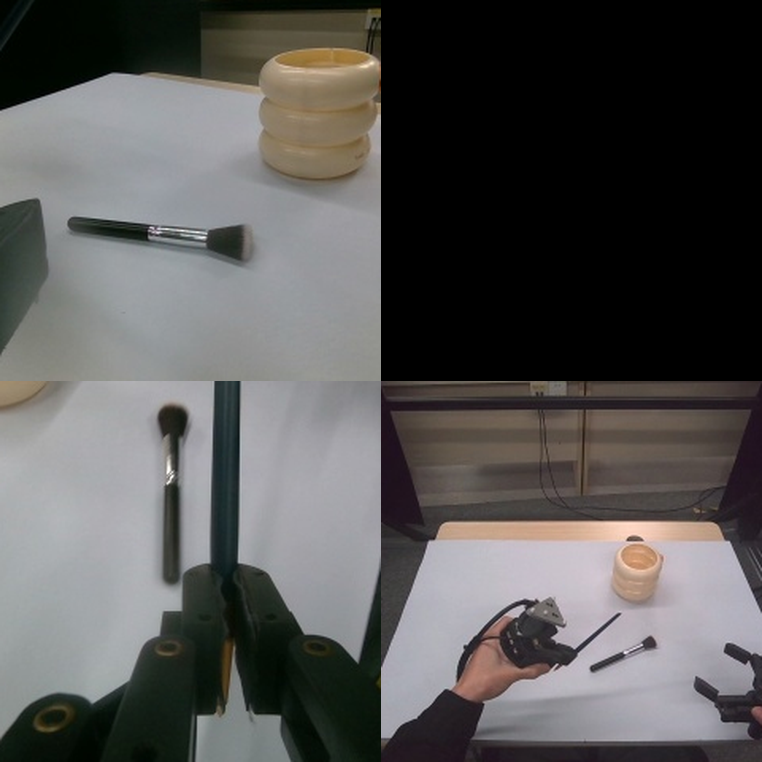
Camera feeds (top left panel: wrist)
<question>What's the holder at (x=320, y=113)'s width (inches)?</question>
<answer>3.9</answer>
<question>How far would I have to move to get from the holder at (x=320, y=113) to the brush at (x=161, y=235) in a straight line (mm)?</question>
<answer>162</answer>
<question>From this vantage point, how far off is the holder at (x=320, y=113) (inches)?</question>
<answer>11.2</answer>
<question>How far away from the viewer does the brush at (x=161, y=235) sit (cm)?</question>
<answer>25.9</answer>
